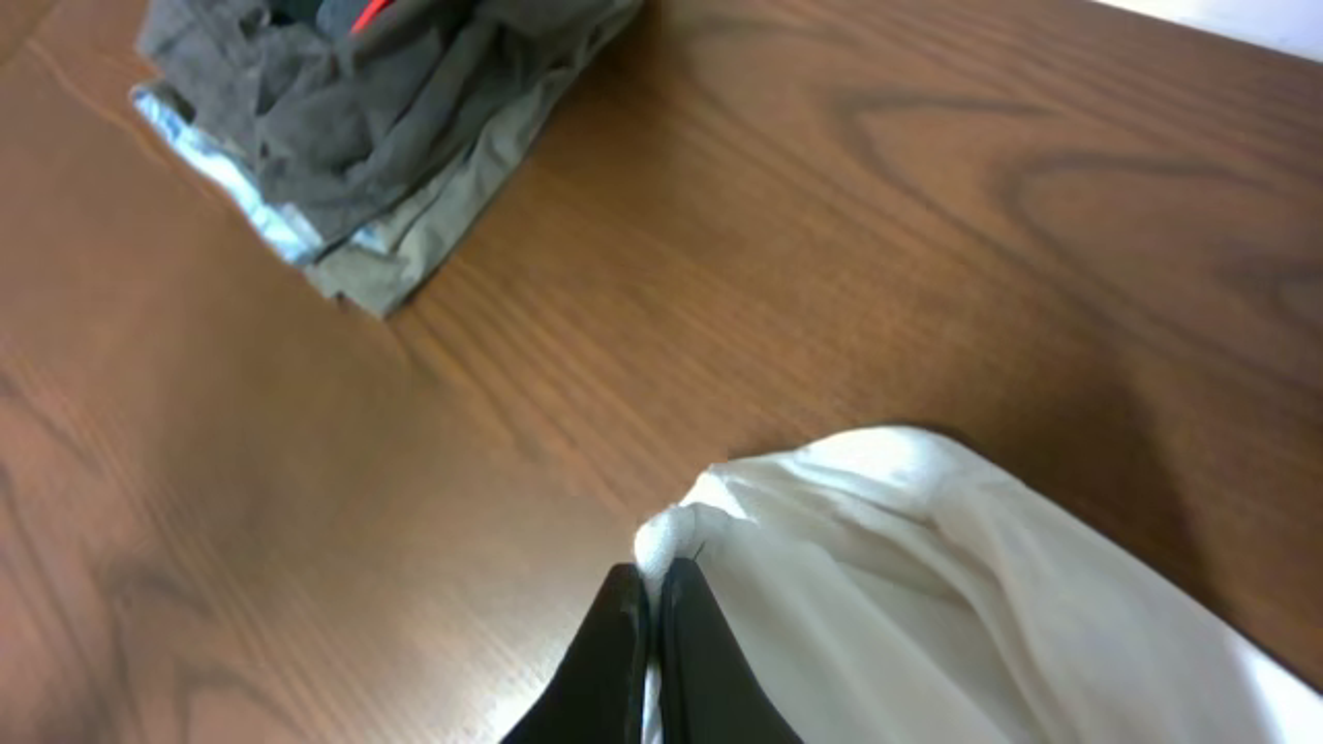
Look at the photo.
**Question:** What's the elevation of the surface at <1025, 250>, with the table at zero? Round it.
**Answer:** Roughly 0 cm.

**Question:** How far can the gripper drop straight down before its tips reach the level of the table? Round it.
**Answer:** Roughly 22 cm.

